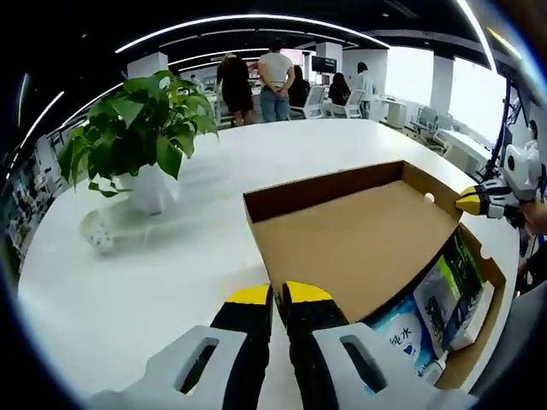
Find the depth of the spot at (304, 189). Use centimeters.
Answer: Roughly 21.3 cm.
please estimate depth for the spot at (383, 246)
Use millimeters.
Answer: Roughly 166 mm.
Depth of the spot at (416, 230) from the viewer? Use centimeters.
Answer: Roughly 18.0 cm.
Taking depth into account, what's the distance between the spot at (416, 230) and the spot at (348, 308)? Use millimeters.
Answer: Roughly 142 mm.
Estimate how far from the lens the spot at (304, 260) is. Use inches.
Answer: Roughly 6.4 in.
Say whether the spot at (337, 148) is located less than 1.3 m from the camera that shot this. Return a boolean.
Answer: True
